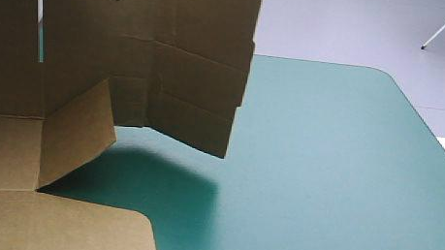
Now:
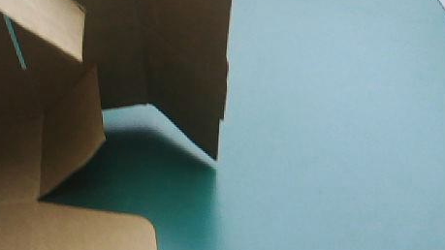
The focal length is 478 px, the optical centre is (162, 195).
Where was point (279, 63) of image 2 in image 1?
[253, 111]
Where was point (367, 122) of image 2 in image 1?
[330, 167]
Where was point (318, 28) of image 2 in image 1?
[288, 89]
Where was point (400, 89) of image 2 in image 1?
[359, 145]
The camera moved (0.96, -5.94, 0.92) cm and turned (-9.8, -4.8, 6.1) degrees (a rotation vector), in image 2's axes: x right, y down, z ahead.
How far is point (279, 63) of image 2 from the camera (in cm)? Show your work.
In image 1: (253, 111)
Lens distortion: small
Without the rotation = (253, 111) rotated by (9.8, 4.8, -6.1) degrees = (286, 8)
Disparity in y = 8 - 63 = -55 px
Pixels from centre = 8 - 195 = -187 px
Depth = (focal length * move down - pixels from centre * move ahead) / disparity = (478 * (-5.94) - (-187) * 0.92) / (-55) = (-2839.32 - (-172.04)) / (-55) = -2667.28 / (-55) = 48.5 cm
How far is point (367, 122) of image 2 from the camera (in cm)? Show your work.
In image 1: (330, 167)
Lens distortion: small
Without the rotation = (330, 167) rotated by (9.8, 4.8, -6.1) degrees = (373, 60)
Disparity in y = 60 - 122 = -62 px
Pixels from centre = 60 - 195 = -135 px
Depth = (focal length * move down - pixels from centre * move ahead) / disparity = (478 * (-5.94) - (-135) * 0.92) / (-62) = (-2839.32 - (-124.2)) / (-62) = -2715.12 / (-62) = 43.8 cm
